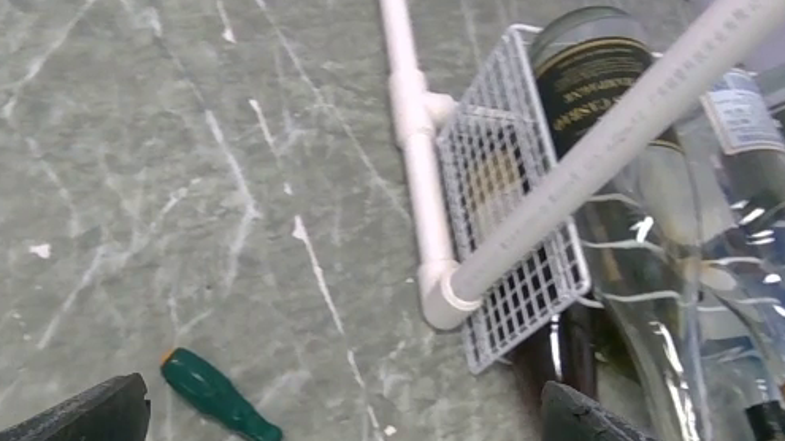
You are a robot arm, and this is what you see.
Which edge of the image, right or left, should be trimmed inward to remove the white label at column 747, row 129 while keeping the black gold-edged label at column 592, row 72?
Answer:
Right.
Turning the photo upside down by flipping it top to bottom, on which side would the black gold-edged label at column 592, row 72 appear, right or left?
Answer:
Right.
